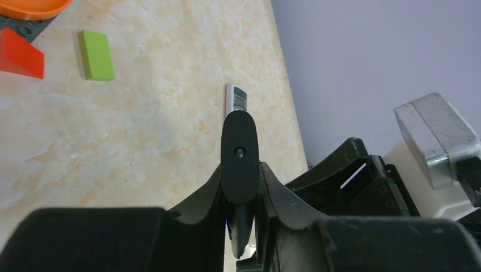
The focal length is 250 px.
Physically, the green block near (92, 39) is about 2.1 inches in length.
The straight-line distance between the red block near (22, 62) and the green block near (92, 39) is 2.9 inches.
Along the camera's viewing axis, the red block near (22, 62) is 8.0 inches out.
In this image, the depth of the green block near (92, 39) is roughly 10.2 inches.
